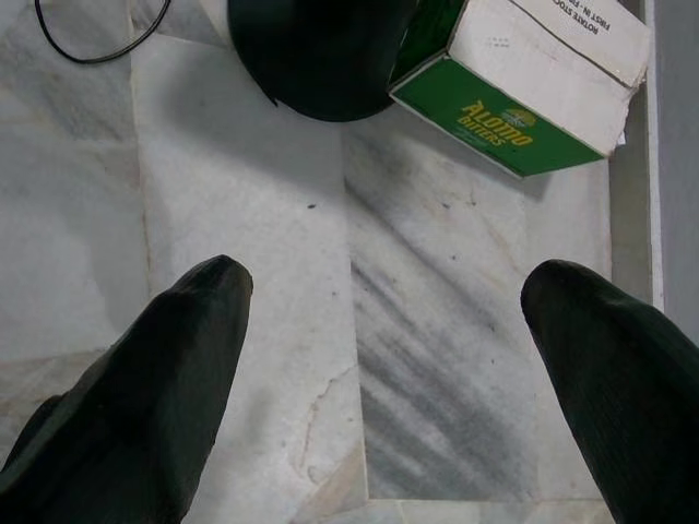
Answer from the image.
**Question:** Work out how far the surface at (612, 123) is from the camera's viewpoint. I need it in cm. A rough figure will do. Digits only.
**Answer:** 59

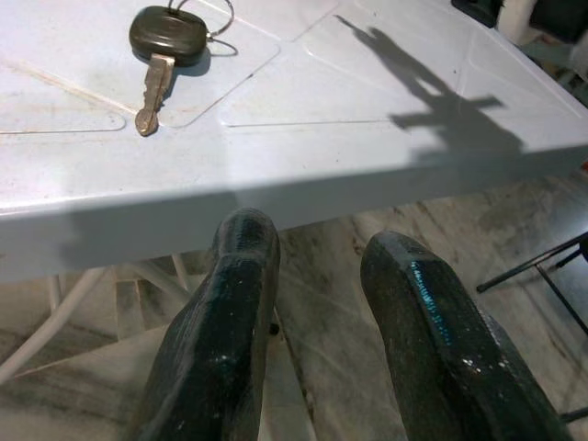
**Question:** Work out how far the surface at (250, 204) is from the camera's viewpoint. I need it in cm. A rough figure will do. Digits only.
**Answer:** 17

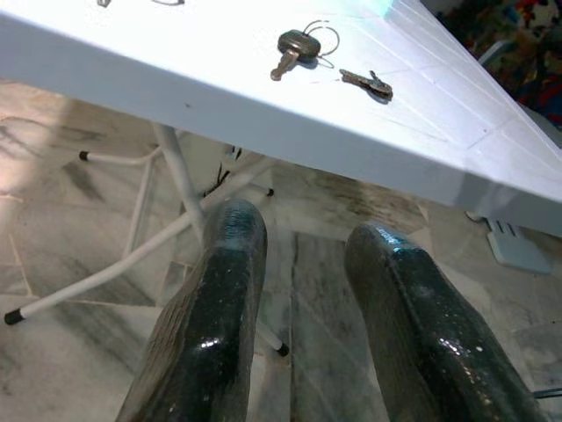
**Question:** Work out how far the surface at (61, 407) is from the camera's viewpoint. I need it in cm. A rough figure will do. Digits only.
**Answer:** 69

